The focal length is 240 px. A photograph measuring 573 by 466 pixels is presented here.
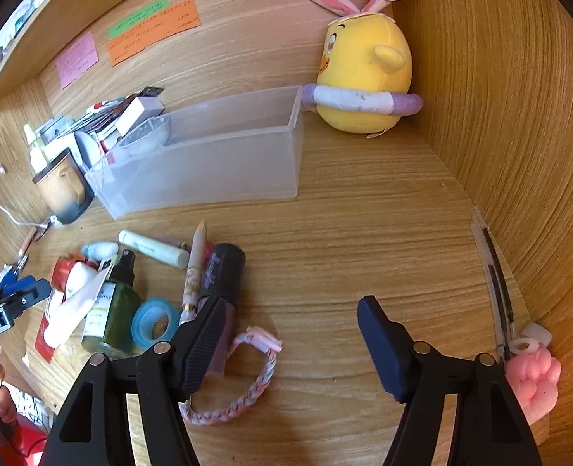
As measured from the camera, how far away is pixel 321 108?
0.265m

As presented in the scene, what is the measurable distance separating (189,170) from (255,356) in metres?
0.173

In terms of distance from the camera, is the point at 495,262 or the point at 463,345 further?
the point at 495,262

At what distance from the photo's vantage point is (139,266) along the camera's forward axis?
0.199 m

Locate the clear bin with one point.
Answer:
(217, 165)

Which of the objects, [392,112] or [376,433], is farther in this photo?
[392,112]

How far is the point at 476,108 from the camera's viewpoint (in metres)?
0.148

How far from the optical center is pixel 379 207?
0.663ft

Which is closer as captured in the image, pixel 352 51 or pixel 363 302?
pixel 363 302

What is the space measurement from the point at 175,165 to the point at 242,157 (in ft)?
0.227

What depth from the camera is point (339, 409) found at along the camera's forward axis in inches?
3.95

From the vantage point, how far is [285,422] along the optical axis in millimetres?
99

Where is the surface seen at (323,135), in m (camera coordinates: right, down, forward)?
(0.052, -0.137, 0.317)

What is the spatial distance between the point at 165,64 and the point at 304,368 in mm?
502

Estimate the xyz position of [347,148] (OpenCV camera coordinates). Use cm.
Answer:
(7.7, -10.8, 28.4)

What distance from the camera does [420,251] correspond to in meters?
0.163

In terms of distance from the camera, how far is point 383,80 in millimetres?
211

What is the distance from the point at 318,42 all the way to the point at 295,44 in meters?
0.038
